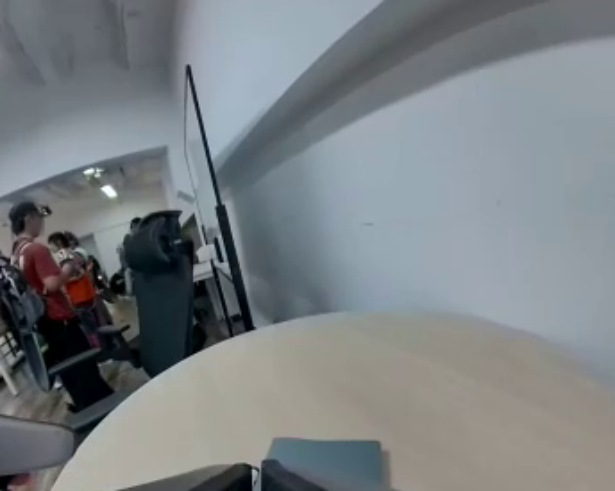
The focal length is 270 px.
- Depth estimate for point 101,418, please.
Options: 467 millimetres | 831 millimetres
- 467 millimetres
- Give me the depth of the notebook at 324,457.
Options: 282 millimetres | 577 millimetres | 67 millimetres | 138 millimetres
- 282 millimetres
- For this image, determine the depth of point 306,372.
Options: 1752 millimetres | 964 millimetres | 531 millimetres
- 531 millimetres
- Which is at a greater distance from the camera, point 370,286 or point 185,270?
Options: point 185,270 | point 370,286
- point 370,286
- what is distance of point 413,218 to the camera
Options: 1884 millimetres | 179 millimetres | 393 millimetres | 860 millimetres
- 860 millimetres
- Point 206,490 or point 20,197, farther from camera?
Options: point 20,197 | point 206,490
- point 20,197
